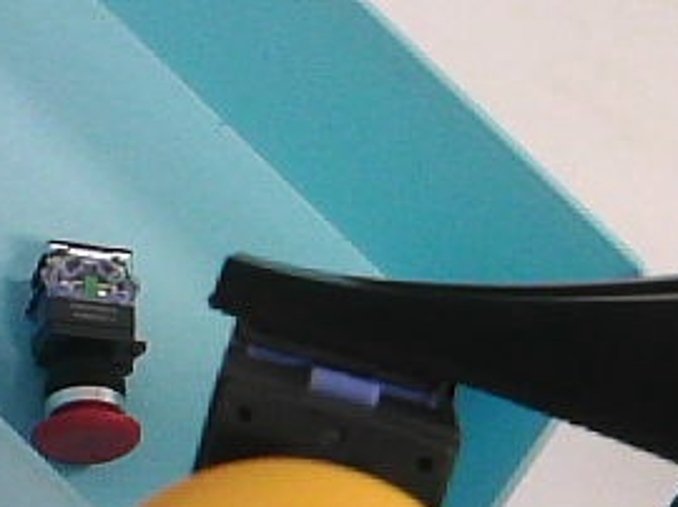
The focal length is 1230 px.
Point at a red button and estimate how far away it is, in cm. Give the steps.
Position in the image: (86, 432)
Endpoints: (33, 432), (139, 432)
Span in pixels = 139 - 33 = 106 px
Actual span ≈ 3.6 cm
Distance from the camera = focal length * actual span / span in pixels = 1230 * 3.6 / 106 = 41.8 cm
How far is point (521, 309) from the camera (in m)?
0.149
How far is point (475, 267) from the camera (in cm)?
52.1
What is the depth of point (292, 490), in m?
0.099
